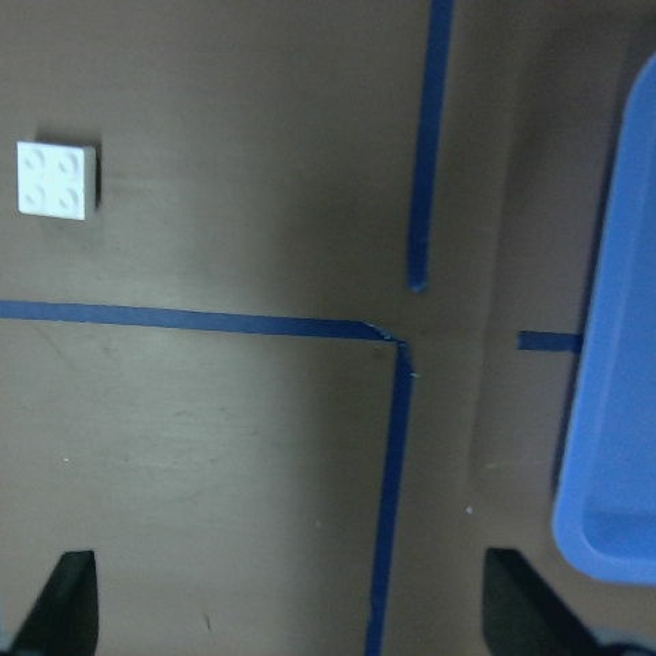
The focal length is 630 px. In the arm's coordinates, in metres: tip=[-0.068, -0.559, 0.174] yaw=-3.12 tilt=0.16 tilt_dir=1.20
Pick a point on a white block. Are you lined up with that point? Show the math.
White block: at (56, 174)
Going straight down, the gripper lands at: (289, 348)
Gap right in the picture ≈ -0.111 m
Gap up in the picture ≈ 0.093 m
Picture right, in the arm's axes = (cos(yaw), sin(yaw)) = (cos(-3.12), sin(-3.12)) = (-1.000, -0.022)
Picture up, in the arm's axes = (-sin(yaw), cos(yaw)) = (0.022, -1.000)
Move = gap right * picture right + gap up * picture up = -0.111 * (-1.000, -0.022) + 0.093 * (0.022, -1.000) = (0.113, -0.091) m
Goal = tip + move = (-0.068, -0.559) + (0.113, -0.091) = (0.045, -0.650) m
Length of the move = sqrt(0.113^2 + (-0.091)^2) = 0.145 m
Lined up (within 0.02 m)? 0.145 >= 0.02, so no
